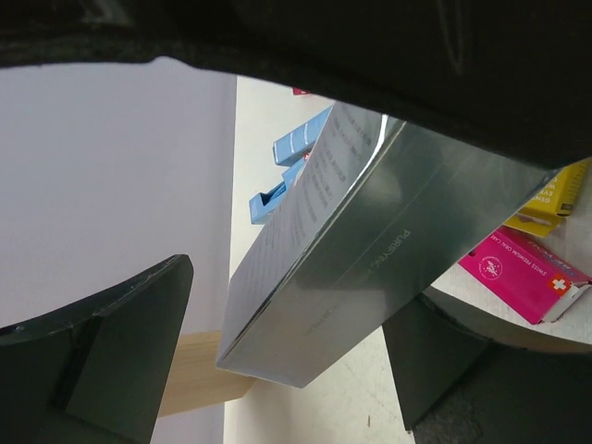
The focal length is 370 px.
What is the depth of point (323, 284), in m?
0.103
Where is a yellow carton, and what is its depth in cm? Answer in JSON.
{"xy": [546, 210], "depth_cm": 22.4}
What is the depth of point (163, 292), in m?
0.123
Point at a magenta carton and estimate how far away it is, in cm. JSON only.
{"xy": [529, 277], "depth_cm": 22.5}
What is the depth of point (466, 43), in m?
0.054
